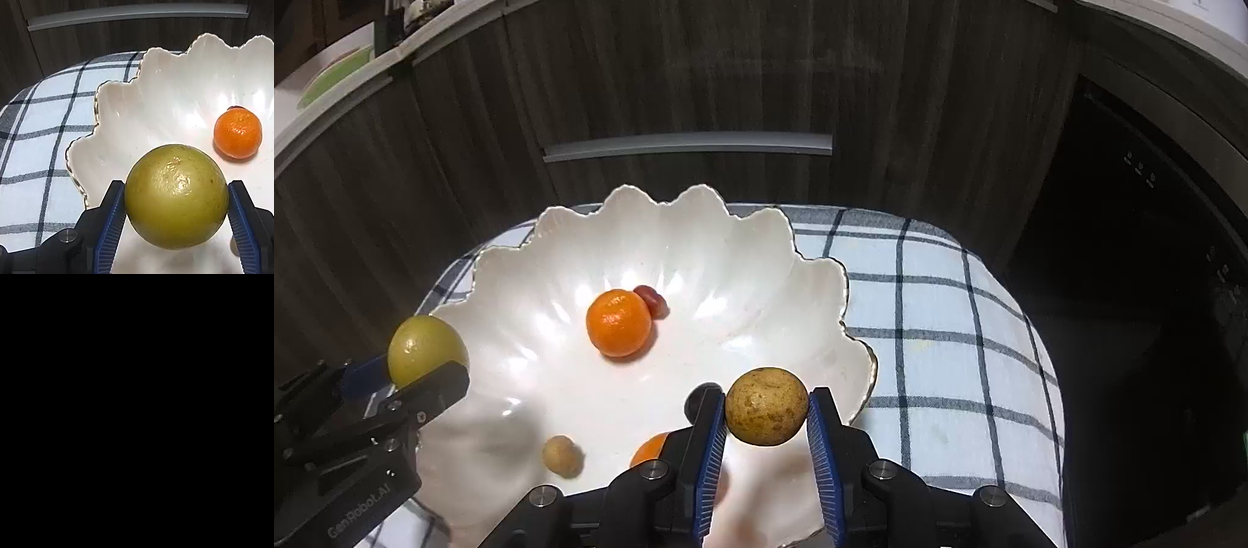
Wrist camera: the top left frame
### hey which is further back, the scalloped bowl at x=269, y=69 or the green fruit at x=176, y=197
scalloped bowl

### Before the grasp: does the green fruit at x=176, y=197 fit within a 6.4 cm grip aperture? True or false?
True.

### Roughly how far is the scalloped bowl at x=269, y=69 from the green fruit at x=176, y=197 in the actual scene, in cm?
21.6

